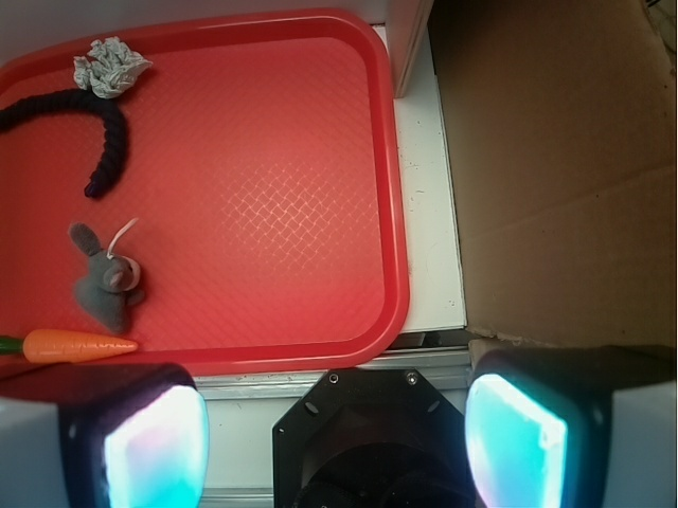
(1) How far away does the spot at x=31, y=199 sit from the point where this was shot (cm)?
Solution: 31.4 centimetres
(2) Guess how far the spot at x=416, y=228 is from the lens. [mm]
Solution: 314 millimetres
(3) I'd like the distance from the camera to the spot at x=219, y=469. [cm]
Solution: 30.7 centimetres
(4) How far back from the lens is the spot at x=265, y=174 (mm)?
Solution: 313 millimetres
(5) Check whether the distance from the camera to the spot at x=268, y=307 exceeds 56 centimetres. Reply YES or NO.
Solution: NO
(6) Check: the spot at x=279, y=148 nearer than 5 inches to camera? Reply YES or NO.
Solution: NO
